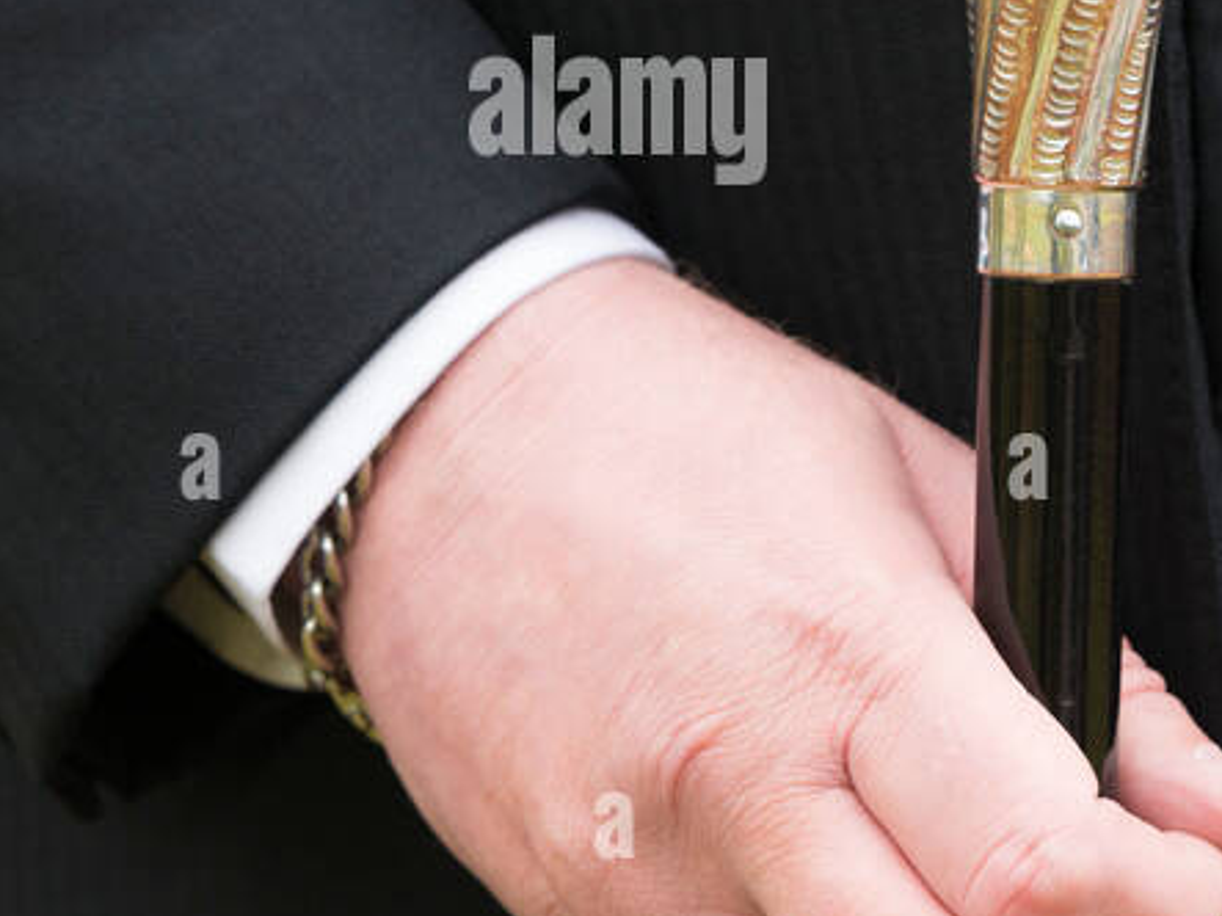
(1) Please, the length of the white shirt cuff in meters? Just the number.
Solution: 0.078
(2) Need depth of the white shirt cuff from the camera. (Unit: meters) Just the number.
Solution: 0.731
